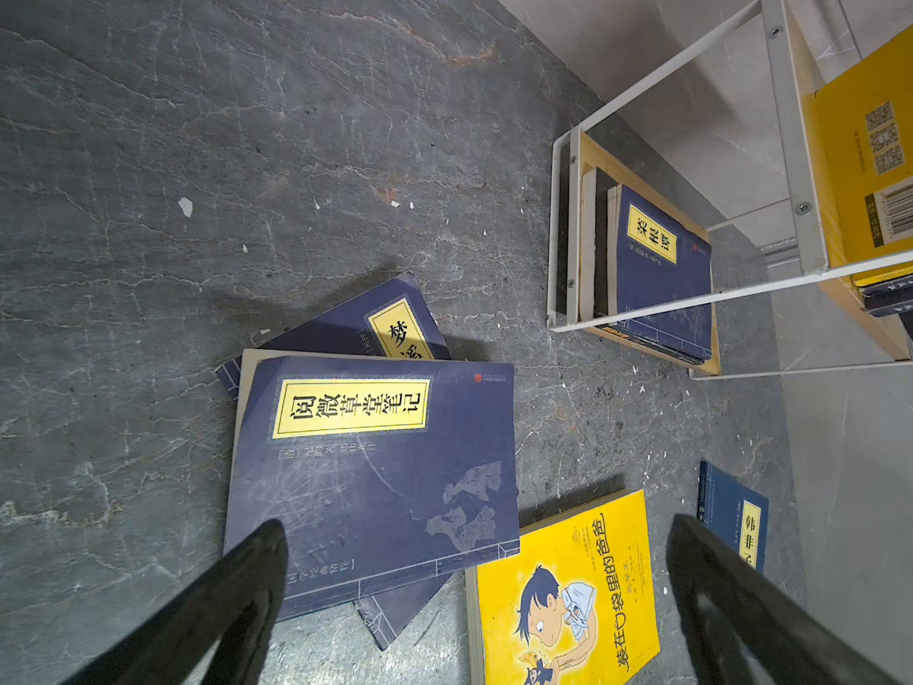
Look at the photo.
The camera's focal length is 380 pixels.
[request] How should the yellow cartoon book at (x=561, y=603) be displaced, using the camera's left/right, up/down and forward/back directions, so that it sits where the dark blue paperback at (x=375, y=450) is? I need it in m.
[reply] left 0.128, up 0.134, back 0.070
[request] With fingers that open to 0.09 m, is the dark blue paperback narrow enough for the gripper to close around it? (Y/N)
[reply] N
